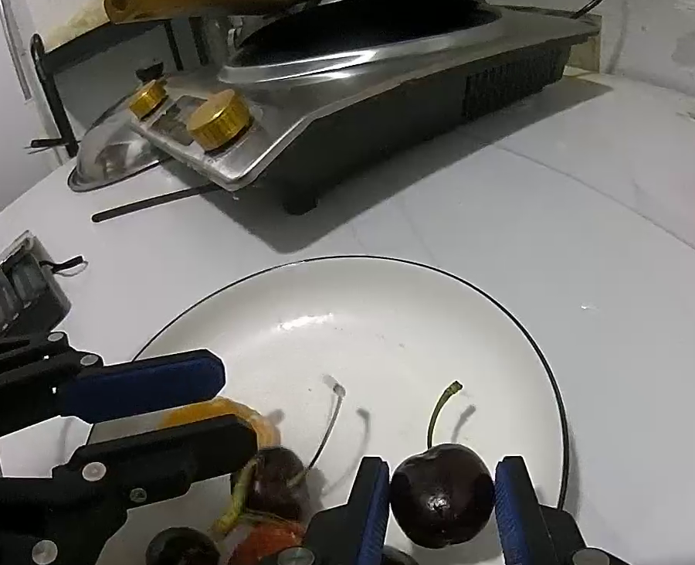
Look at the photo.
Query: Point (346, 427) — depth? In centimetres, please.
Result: 18.0 cm
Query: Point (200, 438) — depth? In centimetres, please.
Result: 12.3 cm
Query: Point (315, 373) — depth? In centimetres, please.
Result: 20.3 cm
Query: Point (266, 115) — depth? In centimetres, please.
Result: 28.2 cm
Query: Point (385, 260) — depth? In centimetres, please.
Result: 20.9 cm
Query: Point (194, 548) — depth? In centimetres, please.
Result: 13.4 cm
